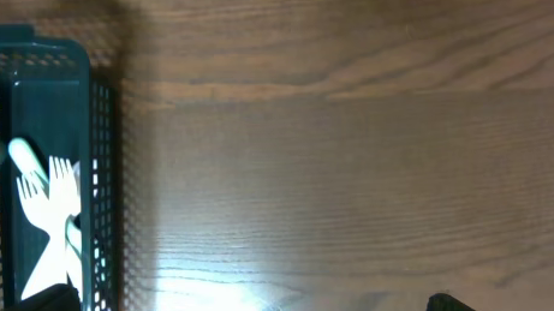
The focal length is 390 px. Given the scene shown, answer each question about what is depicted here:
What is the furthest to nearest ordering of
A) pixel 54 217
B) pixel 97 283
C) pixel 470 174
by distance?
pixel 470 174 > pixel 54 217 > pixel 97 283

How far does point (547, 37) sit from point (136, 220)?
40.4 centimetres

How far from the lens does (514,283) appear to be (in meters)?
0.363

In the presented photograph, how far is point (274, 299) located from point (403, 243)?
0.425ft

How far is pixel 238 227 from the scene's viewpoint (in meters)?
0.360

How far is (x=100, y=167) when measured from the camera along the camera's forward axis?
0.312 metres

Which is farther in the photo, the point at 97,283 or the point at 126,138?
the point at 126,138

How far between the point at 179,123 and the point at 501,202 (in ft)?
0.989

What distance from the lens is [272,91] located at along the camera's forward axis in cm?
36.0

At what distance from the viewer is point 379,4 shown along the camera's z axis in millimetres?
362

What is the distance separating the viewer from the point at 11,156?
13.73 inches

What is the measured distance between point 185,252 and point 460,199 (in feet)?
0.844

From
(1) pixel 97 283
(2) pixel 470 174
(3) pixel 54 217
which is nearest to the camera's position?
(1) pixel 97 283

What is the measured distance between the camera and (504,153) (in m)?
0.363

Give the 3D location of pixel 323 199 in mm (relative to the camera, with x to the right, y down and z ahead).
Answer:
(42, 41, 361)

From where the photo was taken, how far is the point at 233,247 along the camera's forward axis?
36.0 cm

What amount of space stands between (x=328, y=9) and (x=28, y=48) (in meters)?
0.248

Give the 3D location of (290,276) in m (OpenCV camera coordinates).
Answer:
(0.012, 0.113, 0.360)

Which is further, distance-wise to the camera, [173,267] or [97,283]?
[173,267]

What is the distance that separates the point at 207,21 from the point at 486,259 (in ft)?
1.098

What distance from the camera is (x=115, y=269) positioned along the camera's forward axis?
35.0 cm

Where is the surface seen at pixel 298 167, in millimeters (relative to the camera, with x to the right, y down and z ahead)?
(19, 11, 361)

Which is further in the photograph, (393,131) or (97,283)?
(393,131)
